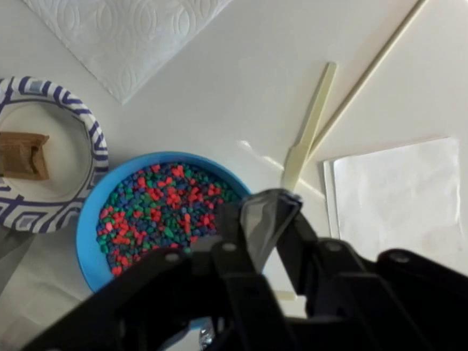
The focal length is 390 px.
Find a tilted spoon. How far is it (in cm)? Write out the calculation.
Location: (266, 221)
Endpoints: (241, 211), (280, 235)
Size in pixels = √((280 - 241)² + (235 - 211)²) = 46 px
Physical size ≈ 1.8 cm
Distance from the camera = focal length × physical size / size in pixels = 390 × 1.8 / 46 = 15.3 cm
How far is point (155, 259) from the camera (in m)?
0.119
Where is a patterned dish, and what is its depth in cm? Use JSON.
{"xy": [25, 219], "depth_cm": 38.9}
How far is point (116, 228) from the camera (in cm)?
38.3
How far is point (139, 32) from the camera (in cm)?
37.5
